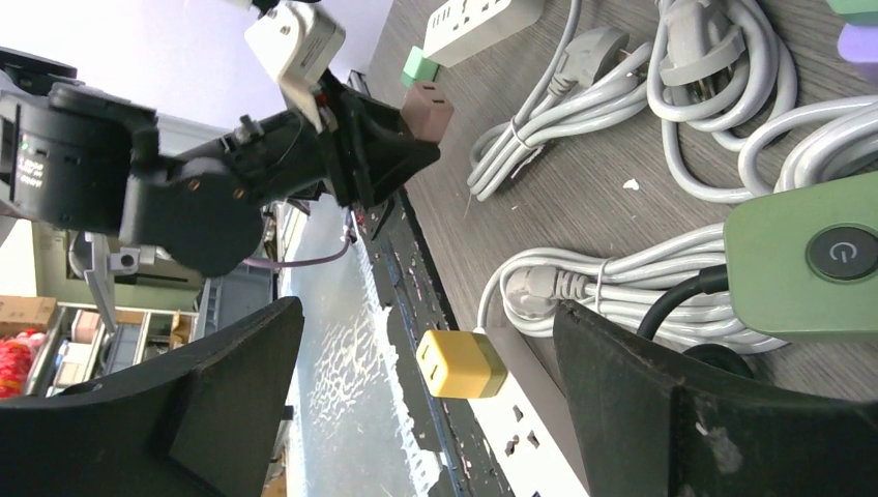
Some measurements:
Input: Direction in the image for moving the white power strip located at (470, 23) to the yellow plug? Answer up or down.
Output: down
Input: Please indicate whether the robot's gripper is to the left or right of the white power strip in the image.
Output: left
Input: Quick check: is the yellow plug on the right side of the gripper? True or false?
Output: true
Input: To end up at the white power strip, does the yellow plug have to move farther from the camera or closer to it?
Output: farther
